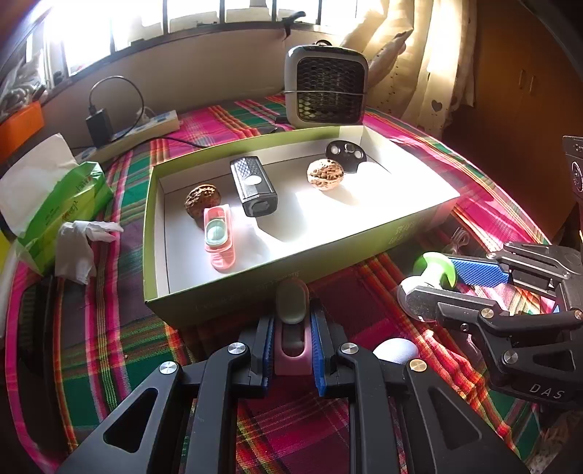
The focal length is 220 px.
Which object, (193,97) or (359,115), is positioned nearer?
(359,115)

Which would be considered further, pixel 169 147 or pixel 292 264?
pixel 169 147

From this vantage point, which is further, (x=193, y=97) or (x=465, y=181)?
(x=193, y=97)

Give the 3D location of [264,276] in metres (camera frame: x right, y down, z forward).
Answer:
(-0.013, 0.014, 0.109)

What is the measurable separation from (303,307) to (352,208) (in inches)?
4.33

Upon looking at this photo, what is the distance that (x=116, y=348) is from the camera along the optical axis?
102 millimetres

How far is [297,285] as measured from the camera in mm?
115

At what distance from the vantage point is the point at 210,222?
0.137 metres

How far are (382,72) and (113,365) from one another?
0.715 m

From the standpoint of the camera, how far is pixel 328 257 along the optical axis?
12.2 centimetres

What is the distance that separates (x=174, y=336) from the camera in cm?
11.3

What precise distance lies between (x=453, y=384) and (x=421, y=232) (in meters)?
0.121

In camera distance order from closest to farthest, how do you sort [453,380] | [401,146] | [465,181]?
[453,380], [465,181], [401,146]

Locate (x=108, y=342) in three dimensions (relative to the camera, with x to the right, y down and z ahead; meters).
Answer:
(-0.122, 0.063, 0.103)

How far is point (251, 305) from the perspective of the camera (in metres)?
0.126

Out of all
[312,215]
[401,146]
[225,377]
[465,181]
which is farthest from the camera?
[401,146]

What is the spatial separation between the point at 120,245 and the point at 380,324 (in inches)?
8.27

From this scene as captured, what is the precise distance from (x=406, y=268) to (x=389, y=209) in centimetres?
6.2

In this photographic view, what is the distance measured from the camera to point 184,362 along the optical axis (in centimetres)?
10.4

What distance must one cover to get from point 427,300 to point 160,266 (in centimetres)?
15.9

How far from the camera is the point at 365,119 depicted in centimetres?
36.4

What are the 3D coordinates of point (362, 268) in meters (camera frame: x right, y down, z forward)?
(0.048, 0.014, 0.147)

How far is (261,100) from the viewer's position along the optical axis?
0.433 m
